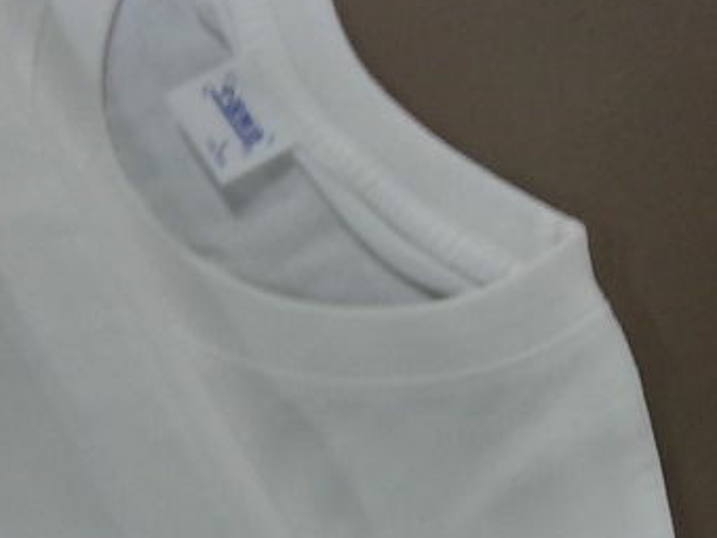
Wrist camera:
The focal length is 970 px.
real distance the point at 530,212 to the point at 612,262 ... 1.0 inches
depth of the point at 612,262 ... 10.1 inches
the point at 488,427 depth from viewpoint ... 10.2 inches
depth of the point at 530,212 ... 10.1 inches
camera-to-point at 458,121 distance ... 10.5 inches
